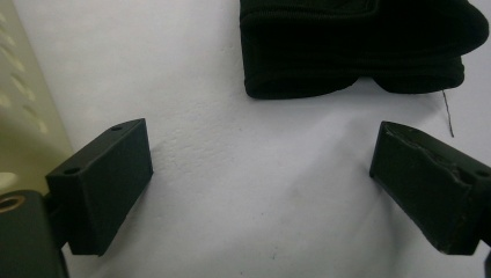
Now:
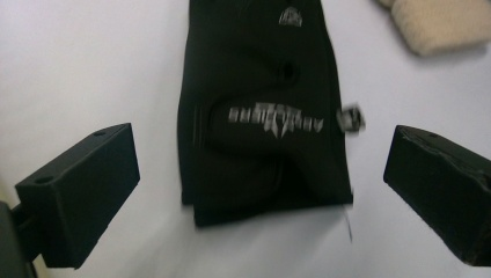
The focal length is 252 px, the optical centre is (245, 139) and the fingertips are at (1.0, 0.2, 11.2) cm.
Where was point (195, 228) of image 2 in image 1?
[248, 98]
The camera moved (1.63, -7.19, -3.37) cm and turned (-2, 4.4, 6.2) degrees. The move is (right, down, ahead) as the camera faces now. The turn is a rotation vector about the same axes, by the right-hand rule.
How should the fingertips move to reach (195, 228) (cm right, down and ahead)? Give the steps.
In image 1: (248, 98)
Lens distortion: small
Corrected for the turn = (248, 98) rotated by (2, -4.4, -6.2) degrees = (224, 90)
Parallax in y = 90 - 228 = -138 px
Pixels from centre = 90 - 139 = -49 px
Depth = (focal length * move down - pixels from centre * move ahead) / parallax = (252 * (-7.19) - (-49) * (-3.37)) / (-138) = (-1811.88 - 165.13) / (-138) = -1977.01 / (-138) = 14.3 cm
Right of the camera = (x - centre x) * depth / focal length = (195 - 245) * 14.3 / 252 = -2.8 cm
Down from the camera = (y - centre y) * depth / focal length = (228 - 139) * 14.3 / 252 = 5.1 cm
Offset = (right, down, depth) - fingertips = (-2.8, 5.1, 14.3) - (1.0, 0.2, 11.2) = (-3.8, 4.9, 3.1) cm
Would closing now pinch that exact spot? no
